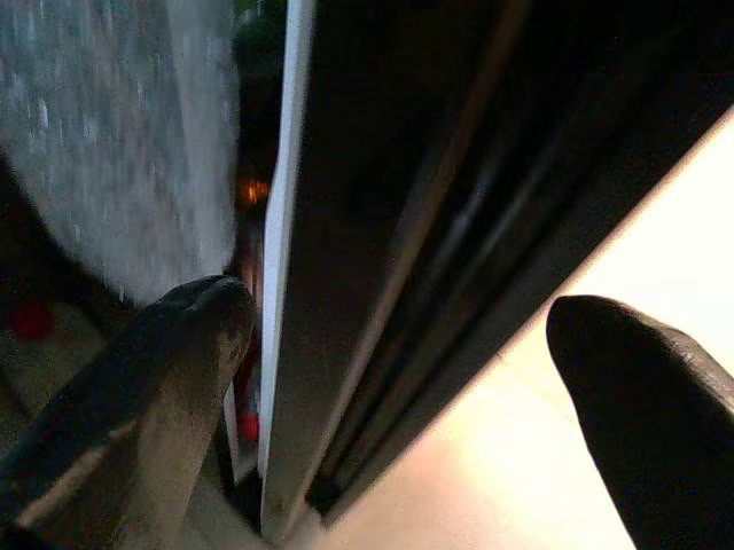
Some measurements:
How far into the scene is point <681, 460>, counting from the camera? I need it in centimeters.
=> Close to 6.6 cm.
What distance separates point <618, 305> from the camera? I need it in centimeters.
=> The camera is 8.7 cm from point <618, 305>.
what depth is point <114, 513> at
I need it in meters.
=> Its depth is about 0.058 m.
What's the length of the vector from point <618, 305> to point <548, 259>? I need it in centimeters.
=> It comes to 3.3 cm.
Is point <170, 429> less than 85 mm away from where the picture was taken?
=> yes
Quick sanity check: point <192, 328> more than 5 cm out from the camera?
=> yes
